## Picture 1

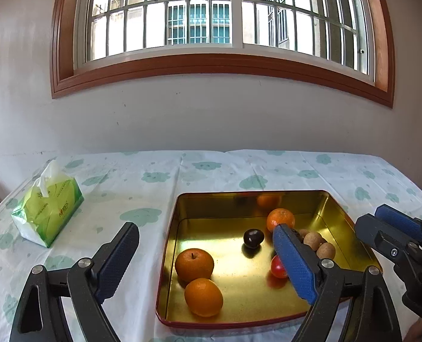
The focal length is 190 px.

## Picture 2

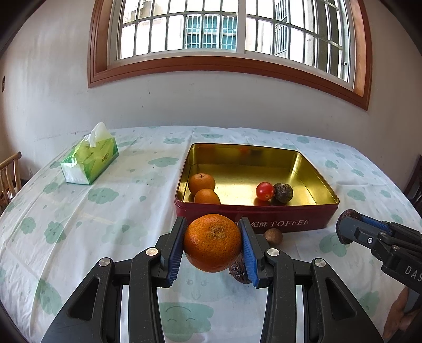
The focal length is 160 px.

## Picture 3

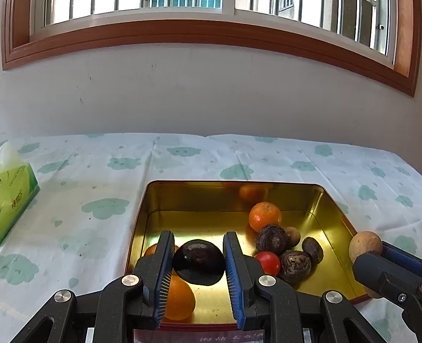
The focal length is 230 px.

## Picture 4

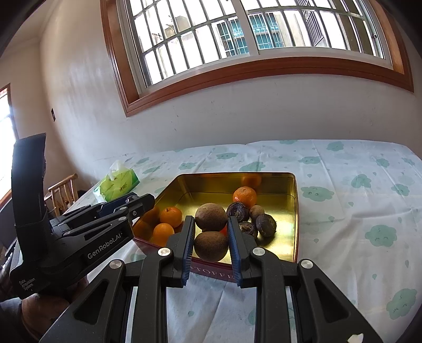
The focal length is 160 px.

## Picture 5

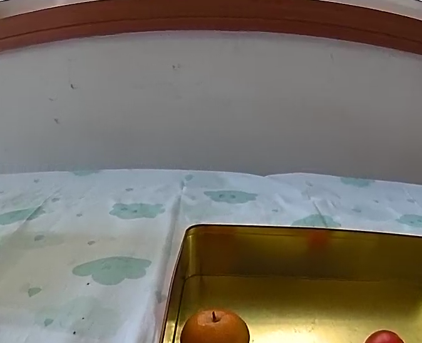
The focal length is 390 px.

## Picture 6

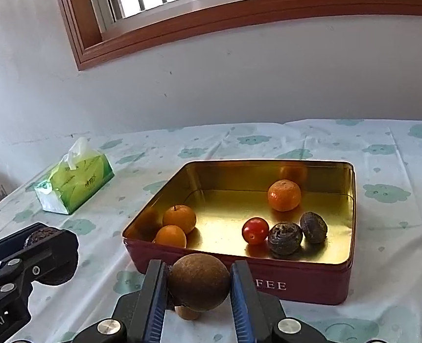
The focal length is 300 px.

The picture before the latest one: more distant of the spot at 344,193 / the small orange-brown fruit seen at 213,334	the spot at 344,193
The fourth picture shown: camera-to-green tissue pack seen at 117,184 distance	41.4 cm
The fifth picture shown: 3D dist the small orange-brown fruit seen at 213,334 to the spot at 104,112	55.8 cm
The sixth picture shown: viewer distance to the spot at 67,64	97.8 cm
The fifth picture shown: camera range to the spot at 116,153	71.0 cm
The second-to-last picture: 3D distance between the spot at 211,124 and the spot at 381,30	35.6 cm
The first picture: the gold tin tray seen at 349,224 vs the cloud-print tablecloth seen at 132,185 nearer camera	the gold tin tray
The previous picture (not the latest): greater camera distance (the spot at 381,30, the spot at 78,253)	the spot at 381,30
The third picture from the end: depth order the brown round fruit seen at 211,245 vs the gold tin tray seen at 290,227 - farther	the gold tin tray
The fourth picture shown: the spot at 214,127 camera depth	68.6 cm
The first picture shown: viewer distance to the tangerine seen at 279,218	23.3 cm
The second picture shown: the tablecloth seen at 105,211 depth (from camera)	21.6 cm
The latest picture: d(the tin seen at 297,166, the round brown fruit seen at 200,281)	29.6 cm
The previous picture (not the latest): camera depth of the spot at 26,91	68.1 cm
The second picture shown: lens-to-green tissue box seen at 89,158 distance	26.2 cm
